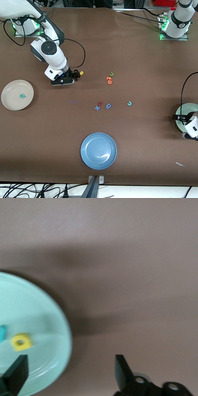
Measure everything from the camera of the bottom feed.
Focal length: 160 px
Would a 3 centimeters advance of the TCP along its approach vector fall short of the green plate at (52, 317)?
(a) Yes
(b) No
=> (a) Yes
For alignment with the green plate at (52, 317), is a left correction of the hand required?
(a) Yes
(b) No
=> (a) Yes
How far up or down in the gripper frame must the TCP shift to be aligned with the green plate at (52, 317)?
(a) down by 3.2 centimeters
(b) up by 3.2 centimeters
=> (b) up by 3.2 centimeters
